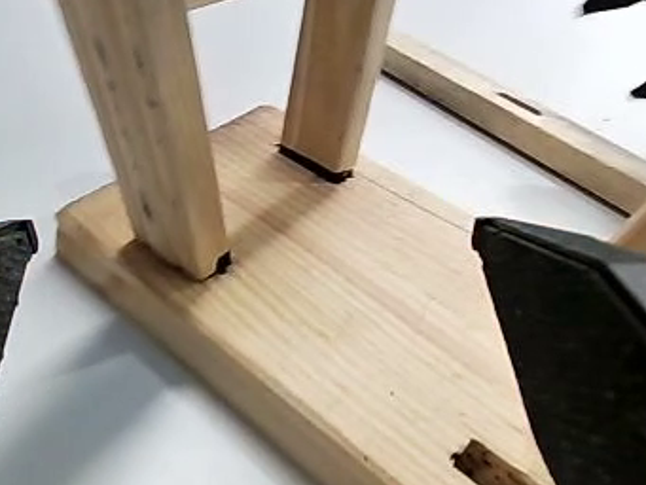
What's the camera's distance to the point at (65, 2)?
14.3 cm.
How far is the point at (190, 154) away from the point at (305, 429)?
9.0 cm.
Camera-to-point at (535, 374) range?
8.6 cm.
What's farther from the viewpoint: the point at (357, 205) or the point at (190, 154)?
The point at (357, 205).
Are the camera and the point at (334, 389) separated by more than 40 cm? Return a boolean.
False
How far is the point at (516, 129) from where the picture was taken?
36.4 cm.
camera to the point at (305, 429) distance pls
17.9 cm.
Please give distance of the point at (334, 389) from the point at (535, 374).
10.7 cm.
